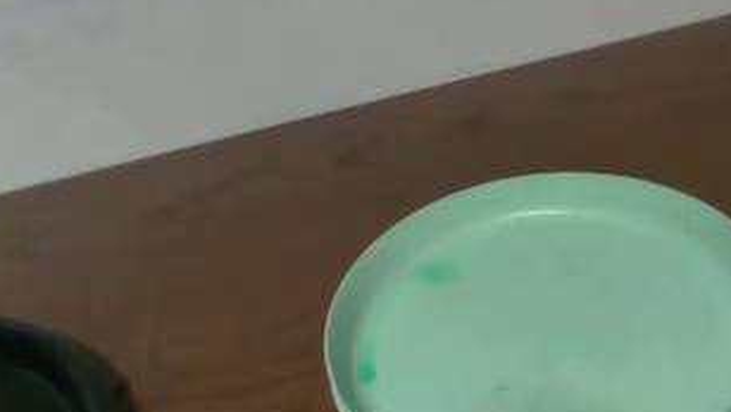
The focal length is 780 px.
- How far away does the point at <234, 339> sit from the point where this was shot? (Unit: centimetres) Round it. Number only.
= 40
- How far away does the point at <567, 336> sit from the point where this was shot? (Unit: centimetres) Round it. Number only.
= 34
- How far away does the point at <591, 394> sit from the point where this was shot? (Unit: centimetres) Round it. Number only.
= 31
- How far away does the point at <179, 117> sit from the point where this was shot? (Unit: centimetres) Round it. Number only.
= 60
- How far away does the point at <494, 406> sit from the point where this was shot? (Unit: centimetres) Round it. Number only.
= 32
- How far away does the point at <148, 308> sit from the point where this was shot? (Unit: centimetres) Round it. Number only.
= 44
